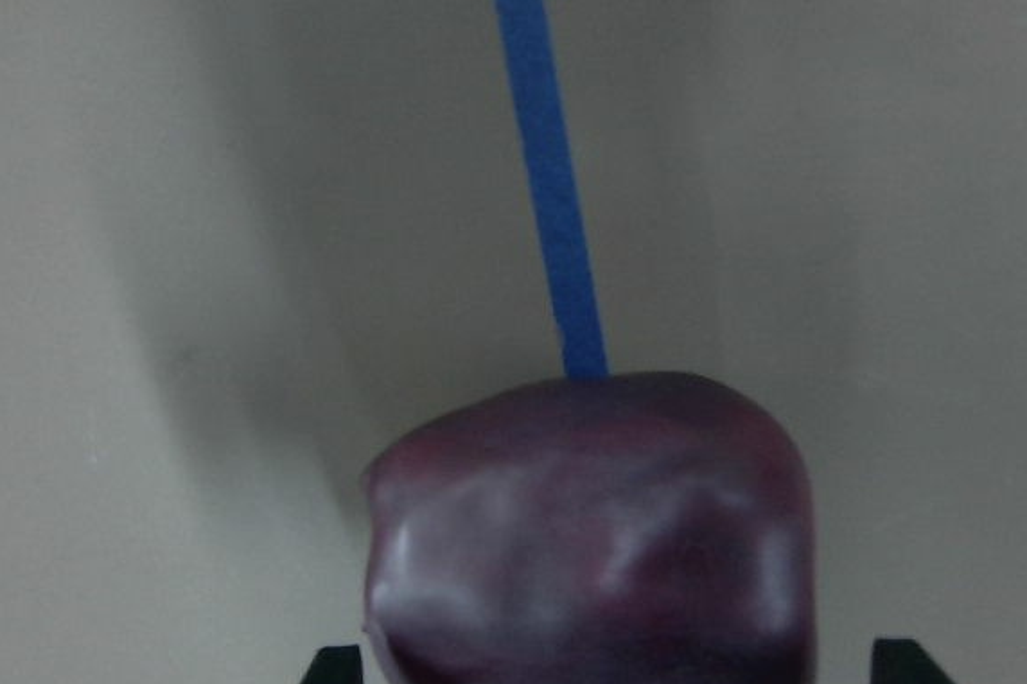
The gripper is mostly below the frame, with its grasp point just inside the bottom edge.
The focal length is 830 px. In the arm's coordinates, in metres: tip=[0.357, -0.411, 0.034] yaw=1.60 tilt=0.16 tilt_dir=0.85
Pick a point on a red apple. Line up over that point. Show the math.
Red apple: pixel (591, 566)
Spot straight below the gripper: (611, 660)
Error right in the image ≈ -0.006 m
Error up in the image ≈ 0.029 m
Image right, in the arm's axes = (cos(yaw), sin(yaw)) = (cos(1.60), sin(1.60)) = (-0.029, 1.000)
Image up, in the arm's axes = (-sin(yaw), cos(yaw)) = (-1.000, -0.029)
Move = error right × image right + error up × image up = -0.006 × (-0.029, 1.000) + 0.029 × (-1.000, -0.029) = (-0.029, -0.007) m
Target = tip + move = (0.357, -0.411) + (-0.029, -0.007) = (0.328, -0.418) m
Length of the move = √((-0.029)² + (-0.007)²) = 0.030 m
Lined up before the move (within 0.02 m)? 0.030 ≥ 0.02, so no
